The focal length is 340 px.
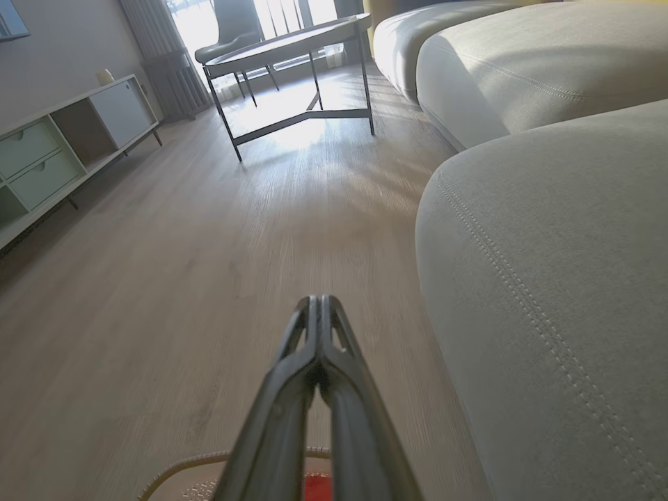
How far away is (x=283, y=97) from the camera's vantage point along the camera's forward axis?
8.711ft

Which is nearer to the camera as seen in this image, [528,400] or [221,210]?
[528,400]

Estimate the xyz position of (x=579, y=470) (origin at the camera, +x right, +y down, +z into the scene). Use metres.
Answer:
(0.150, 0.135, 0.212)

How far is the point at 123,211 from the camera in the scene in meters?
1.627

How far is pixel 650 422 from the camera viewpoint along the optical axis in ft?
0.614

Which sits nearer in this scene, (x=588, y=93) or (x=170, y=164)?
(x=588, y=93)

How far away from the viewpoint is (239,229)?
3.901 feet

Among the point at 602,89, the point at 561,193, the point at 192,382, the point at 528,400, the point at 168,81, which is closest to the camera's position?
the point at 528,400

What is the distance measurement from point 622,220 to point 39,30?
10.284 feet

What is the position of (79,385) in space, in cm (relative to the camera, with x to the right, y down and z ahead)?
(-60.7, 32.2, 77.8)

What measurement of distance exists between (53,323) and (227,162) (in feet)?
3.552

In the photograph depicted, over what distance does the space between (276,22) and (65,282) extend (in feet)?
10.202

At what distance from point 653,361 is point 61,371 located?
1111 millimetres

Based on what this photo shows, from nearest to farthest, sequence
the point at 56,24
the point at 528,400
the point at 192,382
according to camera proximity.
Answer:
the point at 528,400, the point at 192,382, the point at 56,24

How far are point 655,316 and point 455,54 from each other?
1060mm

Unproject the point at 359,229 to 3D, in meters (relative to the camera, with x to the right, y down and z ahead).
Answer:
(0.073, -0.059, 0.994)

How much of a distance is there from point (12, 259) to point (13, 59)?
127.7 centimetres

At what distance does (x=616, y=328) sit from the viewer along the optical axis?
8.80 inches

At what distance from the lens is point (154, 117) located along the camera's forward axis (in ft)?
7.885

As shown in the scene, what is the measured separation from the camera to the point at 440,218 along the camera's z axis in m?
0.445

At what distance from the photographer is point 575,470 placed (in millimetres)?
215

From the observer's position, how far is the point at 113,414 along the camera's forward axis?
687mm

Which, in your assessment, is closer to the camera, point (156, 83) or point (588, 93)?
point (588, 93)
